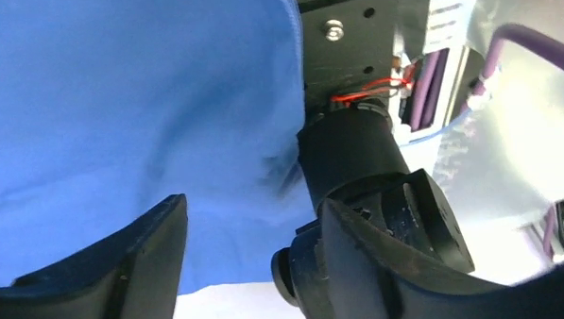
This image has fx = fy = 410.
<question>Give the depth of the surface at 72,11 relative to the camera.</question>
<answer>7.1 in</answer>
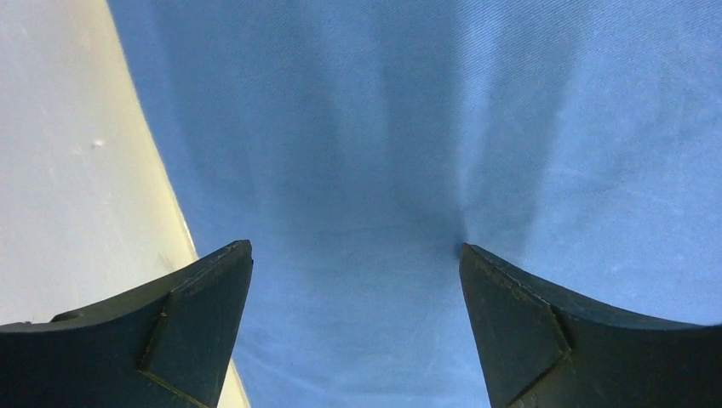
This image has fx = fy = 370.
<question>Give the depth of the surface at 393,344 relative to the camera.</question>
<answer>7.4 in</answer>
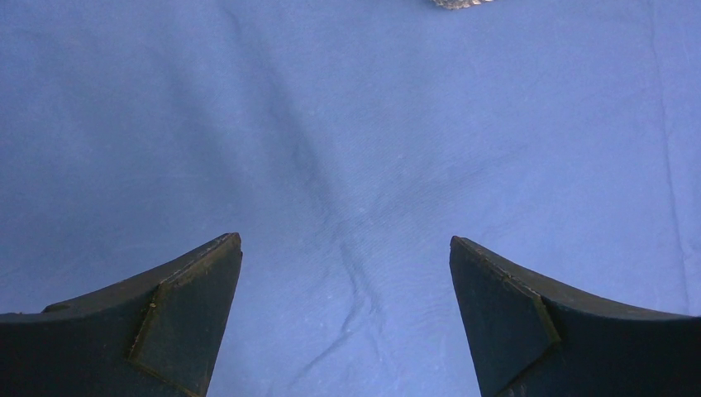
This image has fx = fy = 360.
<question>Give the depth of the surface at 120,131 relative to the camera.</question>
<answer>7.9 in</answer>
